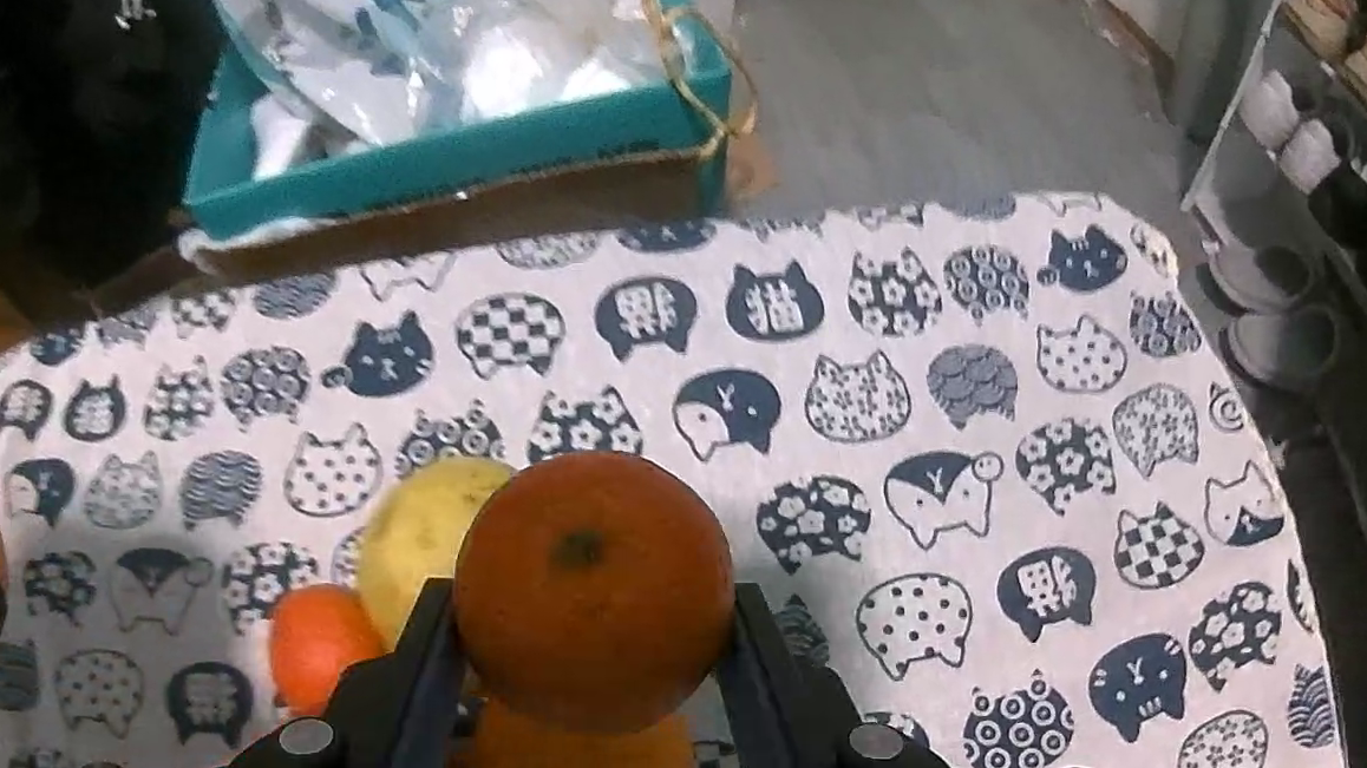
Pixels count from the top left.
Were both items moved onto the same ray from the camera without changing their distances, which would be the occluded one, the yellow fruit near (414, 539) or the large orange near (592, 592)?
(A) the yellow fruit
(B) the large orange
A
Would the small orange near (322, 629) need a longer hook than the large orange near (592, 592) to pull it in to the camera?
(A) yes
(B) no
A
